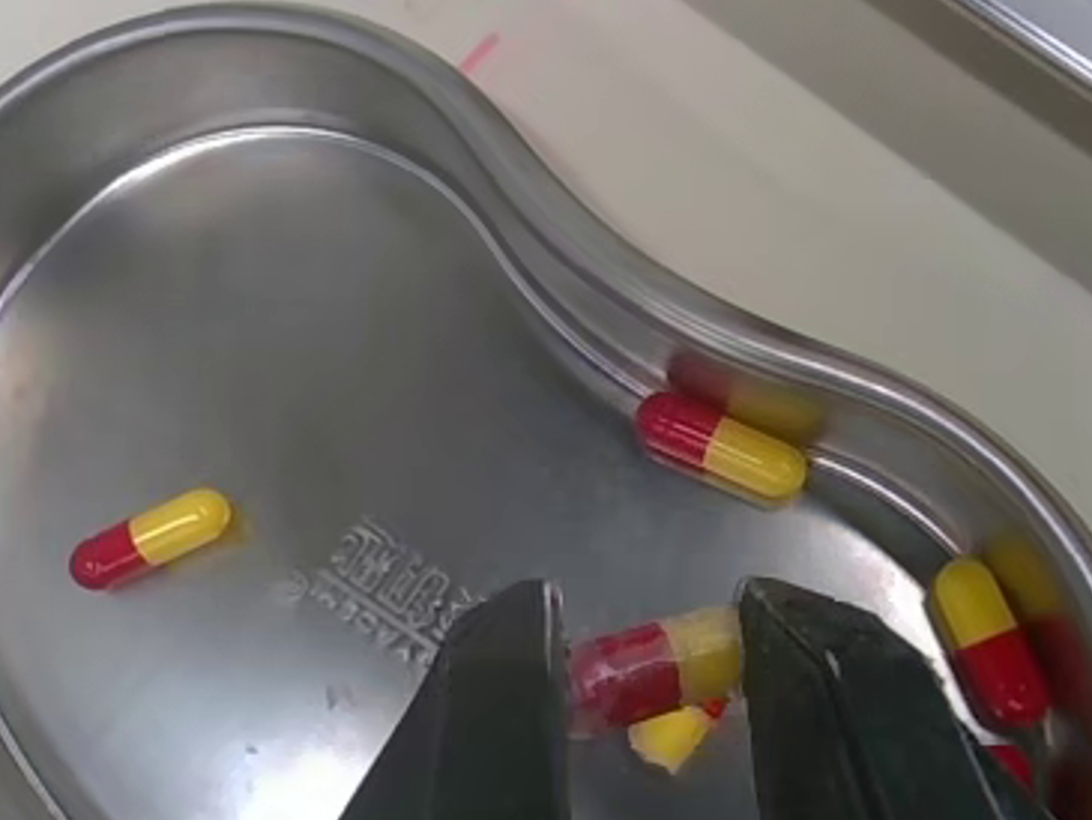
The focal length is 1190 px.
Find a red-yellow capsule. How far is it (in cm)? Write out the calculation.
Position in the image: (183, 522)
Endpoints: (73, 575), (228, 504)
Size in the image = √((228 − 73)² + (575 − 504)²) = 170 px
Actual size ≈ 2.3 cm
Depth = focal length × actual size / size in the image = 1190 × 2.3 / 170 = 16.1 cm
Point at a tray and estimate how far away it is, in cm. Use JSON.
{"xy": [237, 249], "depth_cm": 17.0}
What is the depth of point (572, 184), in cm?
16.8
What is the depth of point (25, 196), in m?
0.168
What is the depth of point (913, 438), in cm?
13.5
